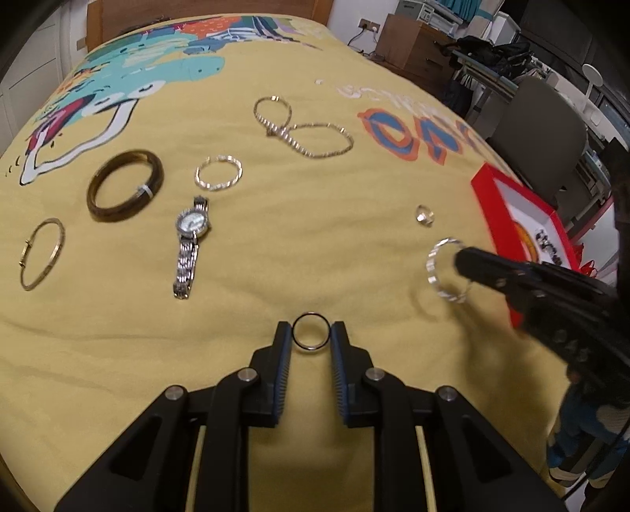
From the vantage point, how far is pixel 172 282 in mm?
125

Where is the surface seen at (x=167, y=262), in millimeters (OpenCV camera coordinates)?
(-88, -2, 130)

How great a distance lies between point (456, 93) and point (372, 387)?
181.1 centimetres

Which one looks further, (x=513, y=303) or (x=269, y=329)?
(x=269, y=329)

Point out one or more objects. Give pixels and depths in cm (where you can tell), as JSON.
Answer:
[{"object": "thin gold bangle", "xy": [41, 254]}, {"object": "chair", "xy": [540, 134]}, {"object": "chain necklace", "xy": [303, 130]}, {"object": "dark brown bangle", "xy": [125, 185]}, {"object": "plain silver ring", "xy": [310, 332]}, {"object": "wristwatch", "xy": [190, 244], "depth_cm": 13.9}]

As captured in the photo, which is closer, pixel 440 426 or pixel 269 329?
pixel 440 426

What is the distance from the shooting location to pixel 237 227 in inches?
5.93

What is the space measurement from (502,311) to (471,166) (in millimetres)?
225

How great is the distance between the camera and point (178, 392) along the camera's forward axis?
2.63 inches

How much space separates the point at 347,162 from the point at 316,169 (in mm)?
33

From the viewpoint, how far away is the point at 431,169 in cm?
24.2

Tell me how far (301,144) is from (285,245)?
0.111 m

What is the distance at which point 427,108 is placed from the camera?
0.376 metres

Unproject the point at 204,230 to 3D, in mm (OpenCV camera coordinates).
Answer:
(-69, -22, 145)

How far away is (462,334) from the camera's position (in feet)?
0.471

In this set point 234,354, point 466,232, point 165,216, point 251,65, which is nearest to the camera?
point 234,354

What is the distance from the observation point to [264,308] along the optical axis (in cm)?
12.9

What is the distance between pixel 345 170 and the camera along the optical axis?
195 mm
